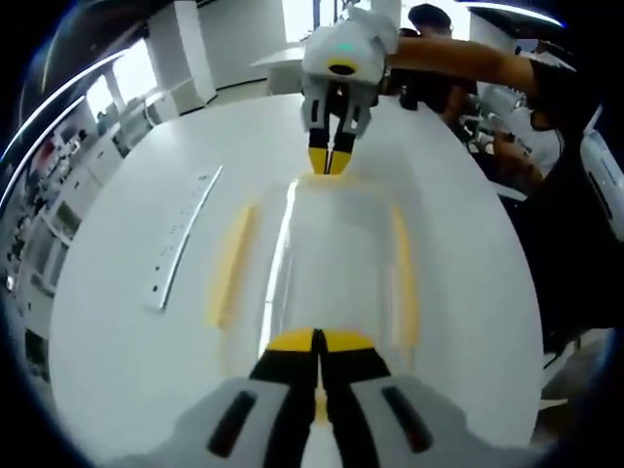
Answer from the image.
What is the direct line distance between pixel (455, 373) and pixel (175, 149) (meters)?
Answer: About 0.770 m
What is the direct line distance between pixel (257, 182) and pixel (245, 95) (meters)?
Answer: About 3.968 m
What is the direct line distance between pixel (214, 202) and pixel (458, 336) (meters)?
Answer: About 0.407 m
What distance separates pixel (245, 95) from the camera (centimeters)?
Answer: About 310.6 cm
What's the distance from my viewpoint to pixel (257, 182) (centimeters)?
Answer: About 33.5 cm
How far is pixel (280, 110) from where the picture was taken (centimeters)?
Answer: About 52.6 cm
